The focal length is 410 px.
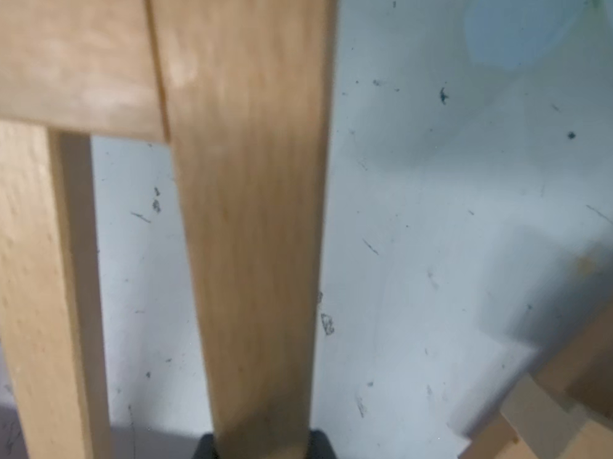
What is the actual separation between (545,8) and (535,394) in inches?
4.96

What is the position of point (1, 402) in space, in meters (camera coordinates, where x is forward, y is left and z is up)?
(0.161, 0.128, -0.068)

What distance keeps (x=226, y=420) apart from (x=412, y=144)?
0.119 metres

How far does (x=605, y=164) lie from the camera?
0.564ft

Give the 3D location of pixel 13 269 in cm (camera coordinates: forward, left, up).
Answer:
(6.7, 5.1, -0.7)

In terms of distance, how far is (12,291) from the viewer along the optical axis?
0.227ft

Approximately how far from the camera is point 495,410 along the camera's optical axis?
0.185 meters

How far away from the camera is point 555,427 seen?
14.1 centimetres

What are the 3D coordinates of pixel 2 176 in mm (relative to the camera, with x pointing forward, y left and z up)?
(57, 46, 7)

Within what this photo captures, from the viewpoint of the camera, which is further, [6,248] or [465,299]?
[465,299]

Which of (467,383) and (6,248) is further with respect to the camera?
(467,383)

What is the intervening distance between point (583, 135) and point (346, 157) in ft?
0.290

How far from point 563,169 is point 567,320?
5.6 centimetres

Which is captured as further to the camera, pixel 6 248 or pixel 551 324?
pixel 551 324

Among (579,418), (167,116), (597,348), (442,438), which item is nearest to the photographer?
(167,116)

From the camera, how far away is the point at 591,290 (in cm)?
18.0

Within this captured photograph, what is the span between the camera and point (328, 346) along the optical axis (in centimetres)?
17.2

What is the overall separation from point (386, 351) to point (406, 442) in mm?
39

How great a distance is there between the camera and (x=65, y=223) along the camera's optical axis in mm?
63

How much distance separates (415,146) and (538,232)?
5.7cm

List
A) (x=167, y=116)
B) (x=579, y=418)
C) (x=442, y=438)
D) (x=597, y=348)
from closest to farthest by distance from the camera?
1. (x=167, y=116)
2. (x=579, y=418)
3. (x=597, y=348)
4. (x=442, y=438)

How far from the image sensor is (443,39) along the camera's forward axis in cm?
15.7

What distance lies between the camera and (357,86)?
0.156 metres
